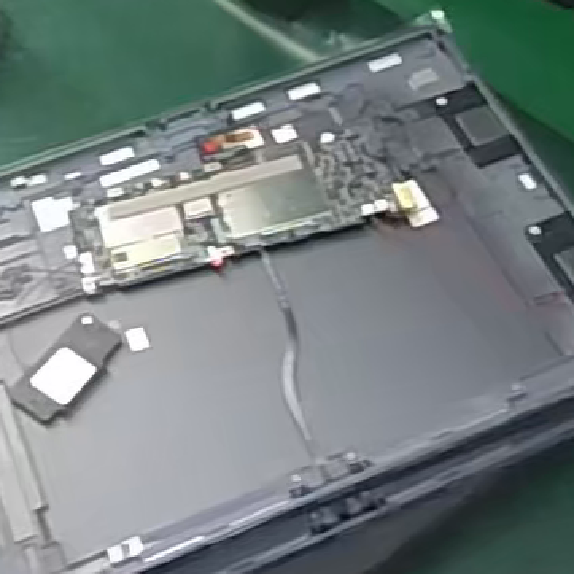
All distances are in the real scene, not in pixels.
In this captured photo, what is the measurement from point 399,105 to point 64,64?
230 millimetres

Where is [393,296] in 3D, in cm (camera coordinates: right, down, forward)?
(3.8, 0.3, 35.8)

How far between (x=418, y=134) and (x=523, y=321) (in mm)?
90

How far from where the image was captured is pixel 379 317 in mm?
353

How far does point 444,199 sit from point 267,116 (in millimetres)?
79

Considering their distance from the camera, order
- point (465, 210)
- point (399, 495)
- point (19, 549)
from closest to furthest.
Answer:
point (19, 549)
point (399, 495)
point (465, 210)

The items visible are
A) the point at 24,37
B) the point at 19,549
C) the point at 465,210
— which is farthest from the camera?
the point at 24,37

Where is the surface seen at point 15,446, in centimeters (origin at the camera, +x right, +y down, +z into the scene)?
(-9.0, 5.3, 32.2)

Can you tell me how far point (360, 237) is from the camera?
1.212 ft

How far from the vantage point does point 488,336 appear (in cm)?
34.8

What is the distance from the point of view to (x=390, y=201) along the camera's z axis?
37.2cm

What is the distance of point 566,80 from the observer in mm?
541

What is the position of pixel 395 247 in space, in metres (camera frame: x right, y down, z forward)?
(0.040, -0.015, 0.368)

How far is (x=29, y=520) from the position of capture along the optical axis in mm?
309

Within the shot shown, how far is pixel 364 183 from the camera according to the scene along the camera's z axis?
37.7 centimetres

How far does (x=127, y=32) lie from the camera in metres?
0.558

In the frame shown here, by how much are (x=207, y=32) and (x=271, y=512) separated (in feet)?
1.039

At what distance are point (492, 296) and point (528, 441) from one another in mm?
53

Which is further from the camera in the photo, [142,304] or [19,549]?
[142,304]

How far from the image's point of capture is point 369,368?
13.46 inches

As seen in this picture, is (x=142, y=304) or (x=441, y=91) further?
(x=441, y=91)

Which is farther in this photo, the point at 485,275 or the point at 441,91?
the point at 441,91

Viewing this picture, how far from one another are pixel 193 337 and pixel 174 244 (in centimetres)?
3.8
